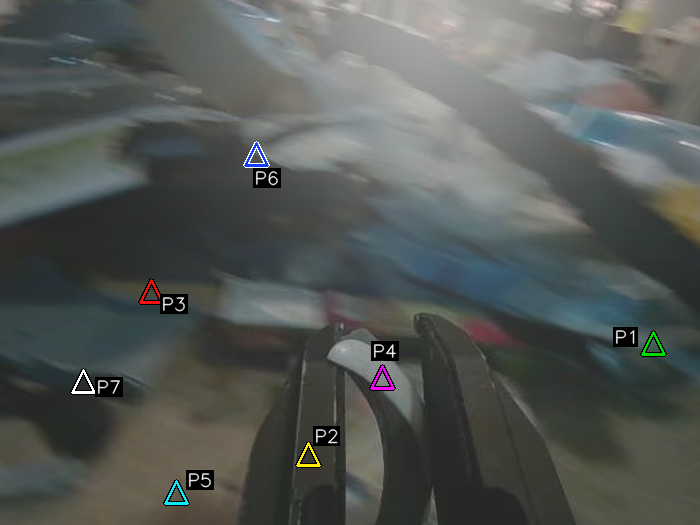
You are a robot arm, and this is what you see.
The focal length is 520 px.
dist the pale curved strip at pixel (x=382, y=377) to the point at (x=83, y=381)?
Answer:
~13.8 centimetres
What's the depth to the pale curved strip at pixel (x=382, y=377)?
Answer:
I'd estimate 8.5 centimetres.
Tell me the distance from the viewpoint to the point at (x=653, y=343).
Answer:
Roughly 19.6 centimetres from the viewpoint.
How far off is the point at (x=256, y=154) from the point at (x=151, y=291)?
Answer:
I'd say 7.2 centimetres.
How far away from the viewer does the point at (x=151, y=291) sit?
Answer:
Close to 21.5 centimetres.
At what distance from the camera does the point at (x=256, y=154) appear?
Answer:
About 21.8 centimetres from the camera.
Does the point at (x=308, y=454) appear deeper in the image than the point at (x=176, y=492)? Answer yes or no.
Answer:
No.
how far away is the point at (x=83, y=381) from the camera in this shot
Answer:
I'd say 17.9 centimetres.
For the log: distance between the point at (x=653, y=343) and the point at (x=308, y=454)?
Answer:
Around 17.5 centimetres.
